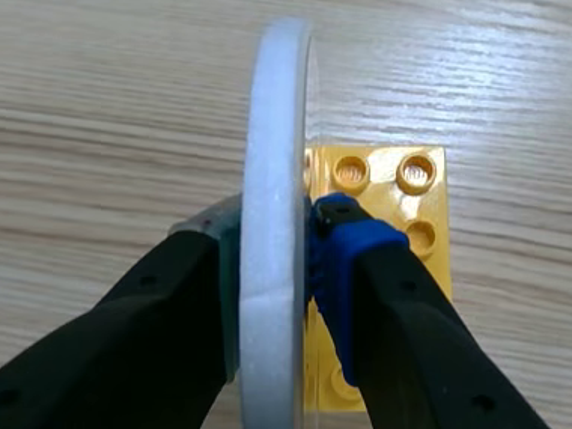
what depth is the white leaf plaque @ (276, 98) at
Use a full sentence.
The white leaf plaque @ (276, 98) has a depth from the camera of 0.089 m.
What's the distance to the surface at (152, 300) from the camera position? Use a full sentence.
From the lens, the surface at (152, 300) is about 0.086 m away.
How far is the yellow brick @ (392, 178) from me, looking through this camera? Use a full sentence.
By my estimate, the yellow brick @ (392, 178) is 0.145 m from the camera.
